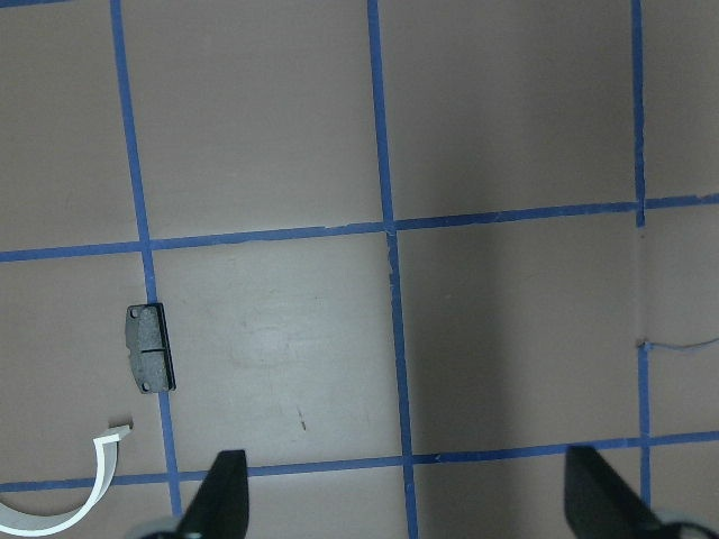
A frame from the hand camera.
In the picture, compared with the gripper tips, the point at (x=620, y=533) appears lower.
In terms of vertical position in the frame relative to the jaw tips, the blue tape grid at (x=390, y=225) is further up.
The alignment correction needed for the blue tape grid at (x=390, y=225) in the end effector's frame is 1.2 centimeters right and 6.3 centimeters up.
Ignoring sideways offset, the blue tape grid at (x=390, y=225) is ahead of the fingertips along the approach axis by 35.6 centimeters.
